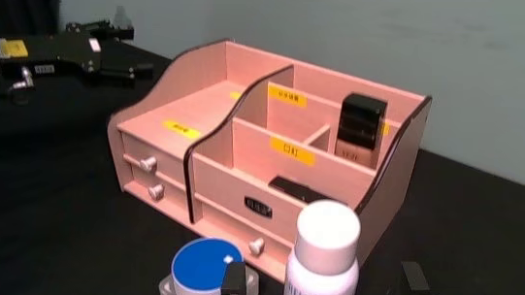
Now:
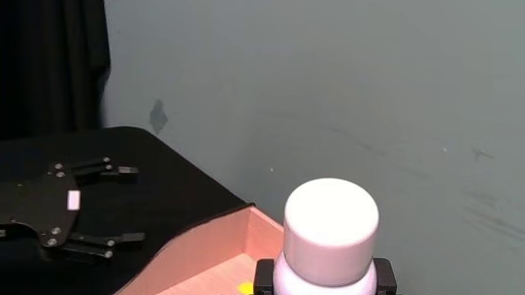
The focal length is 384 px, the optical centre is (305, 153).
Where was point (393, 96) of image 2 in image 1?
out of view
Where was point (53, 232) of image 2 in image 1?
[89, 63]
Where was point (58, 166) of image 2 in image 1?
[74, 25]
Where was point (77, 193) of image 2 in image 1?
[95, 40]
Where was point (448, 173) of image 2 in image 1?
[366, 0]
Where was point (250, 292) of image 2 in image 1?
[237, 96]
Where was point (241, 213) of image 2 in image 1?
[219, 46]
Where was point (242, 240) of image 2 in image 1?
[223, 69]
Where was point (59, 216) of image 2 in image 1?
[89, 54]
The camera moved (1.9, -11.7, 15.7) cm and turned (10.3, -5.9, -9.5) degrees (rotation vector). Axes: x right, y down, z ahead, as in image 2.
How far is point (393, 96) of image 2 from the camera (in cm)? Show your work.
Same point in image 1: out of view, so can't triangulate
Estimated depth ≈ 42.3 cm
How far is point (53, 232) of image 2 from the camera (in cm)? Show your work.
Same point in image 1: (89, 63)
Lens distortion: small
With the camera's turn undone = (89, 63) rotated by (-10.3, 5.9, 9.5) degrees = (155, 108)
Disparity in y = 108 - 232 = -124 px
Pixels from centre = 108 - 153 = -45 px
Depth = (focal length * move down - pixels from centre * move ahead) / disparity = (384 * (-11.7) - (-45) * 15.7) / (-124) = (-4492.8 - (-706.5)) / (-124) = -3786.3 / (-124) = 30.5 cm
